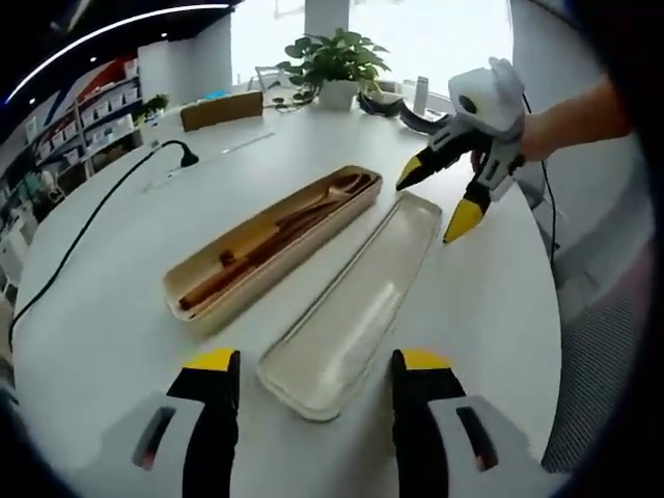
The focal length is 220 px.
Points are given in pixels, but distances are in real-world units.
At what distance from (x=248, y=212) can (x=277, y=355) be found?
0.496 feet

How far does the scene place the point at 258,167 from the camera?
0.973 feet

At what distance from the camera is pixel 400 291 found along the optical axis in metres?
0.15

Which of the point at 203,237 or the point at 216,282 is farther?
the point at 203,237

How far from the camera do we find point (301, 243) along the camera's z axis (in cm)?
16.3

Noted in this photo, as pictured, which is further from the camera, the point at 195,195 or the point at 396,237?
the point at 195,195

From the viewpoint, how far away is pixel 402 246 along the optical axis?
18.7 centimetres

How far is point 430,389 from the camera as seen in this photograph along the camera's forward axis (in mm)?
68

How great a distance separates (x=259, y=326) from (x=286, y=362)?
0.099 ft

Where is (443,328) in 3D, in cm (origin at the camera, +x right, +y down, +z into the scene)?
(8.2, 5.3, 13.1)

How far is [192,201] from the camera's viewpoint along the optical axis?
0.766ft

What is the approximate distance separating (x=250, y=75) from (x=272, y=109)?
138.20 inches

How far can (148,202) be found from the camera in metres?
0.24

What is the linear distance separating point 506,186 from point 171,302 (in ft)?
0.99

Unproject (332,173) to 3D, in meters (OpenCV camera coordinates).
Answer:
(0.008, -0.085, 0.230)

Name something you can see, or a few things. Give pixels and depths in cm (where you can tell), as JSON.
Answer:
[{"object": "black cable", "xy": [97, 212]}, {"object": "brown wooden spoon", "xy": [330, 195], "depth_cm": 22.1}, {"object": "beige cutlery case", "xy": [237, 295], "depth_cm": 13.4}, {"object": "wooden box", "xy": [221, 108], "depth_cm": 57.9}, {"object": "potted plant", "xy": [332, 60]}]

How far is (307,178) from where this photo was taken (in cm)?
27.0

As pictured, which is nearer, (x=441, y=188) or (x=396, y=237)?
(x=396, y=237)
